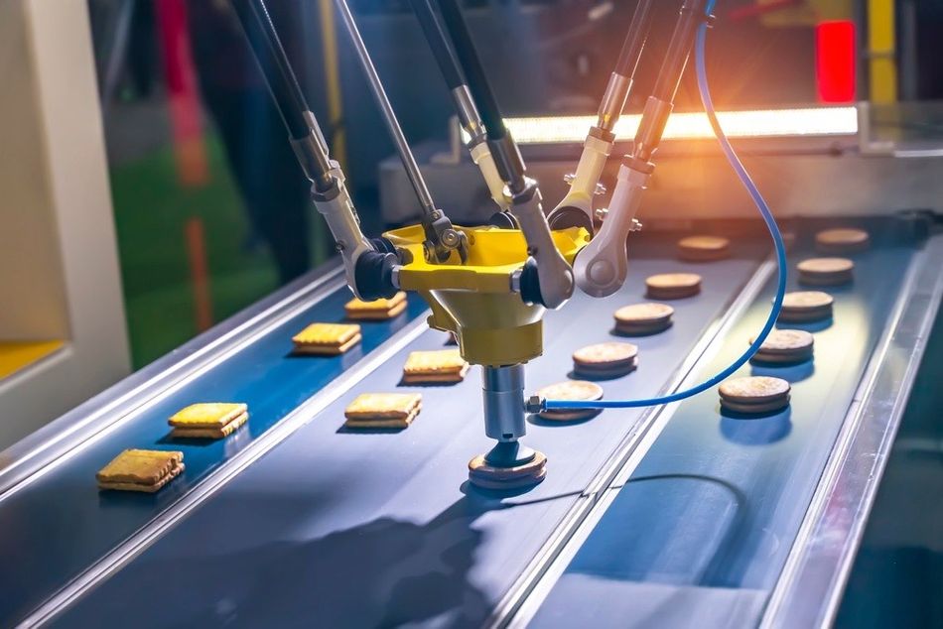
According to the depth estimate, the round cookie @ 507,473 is 1.6 metres from the camera.
